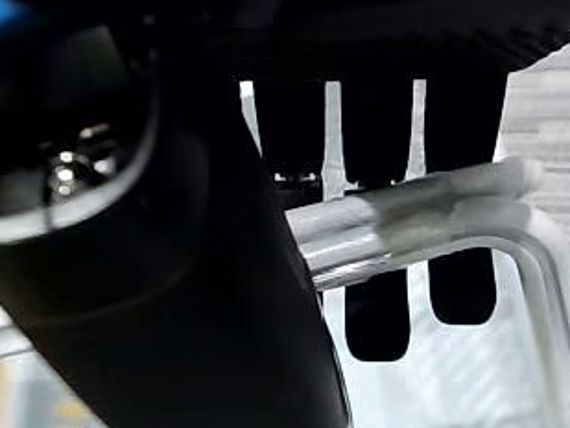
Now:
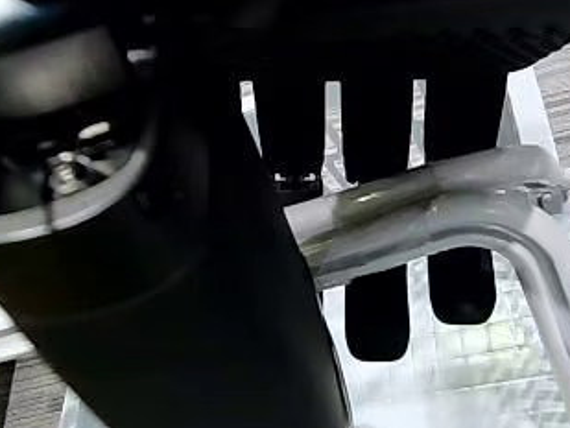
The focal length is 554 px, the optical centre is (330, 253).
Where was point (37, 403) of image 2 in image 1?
hidden
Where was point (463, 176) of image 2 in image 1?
moved
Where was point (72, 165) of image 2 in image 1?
on the gripper
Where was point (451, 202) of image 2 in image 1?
moved
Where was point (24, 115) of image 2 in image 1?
on the gripper
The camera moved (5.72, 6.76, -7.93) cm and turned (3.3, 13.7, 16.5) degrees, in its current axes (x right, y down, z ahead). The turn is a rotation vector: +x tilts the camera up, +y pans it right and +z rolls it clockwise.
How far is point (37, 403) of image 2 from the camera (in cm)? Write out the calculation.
Match in image 1: hidden, so can't triangulate
Depth by eye ≈ 75.5 cm
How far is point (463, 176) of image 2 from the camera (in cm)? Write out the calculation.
Match in image 1: it moved, so can't triangulate
Depth by eye ≈ 9.2 cm
